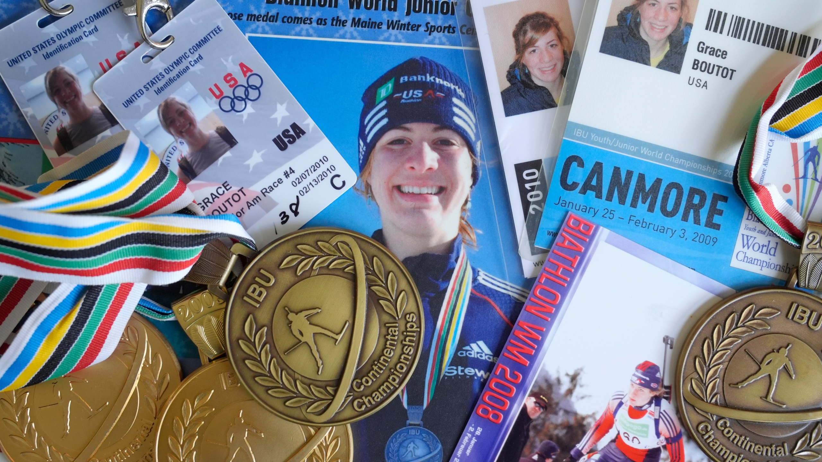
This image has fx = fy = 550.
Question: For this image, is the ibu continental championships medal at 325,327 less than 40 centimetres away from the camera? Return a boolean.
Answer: true

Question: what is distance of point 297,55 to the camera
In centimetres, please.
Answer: approximately 20.2 centimetres

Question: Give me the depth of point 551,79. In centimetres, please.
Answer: approximately 20.4 centimetres

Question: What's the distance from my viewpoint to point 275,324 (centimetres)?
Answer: approximately 18.8 centimetres

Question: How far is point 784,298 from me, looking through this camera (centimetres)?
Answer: approximately 19.4 centimetres

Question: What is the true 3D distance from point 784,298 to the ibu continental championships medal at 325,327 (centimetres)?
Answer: approximately 16.2 centimetres

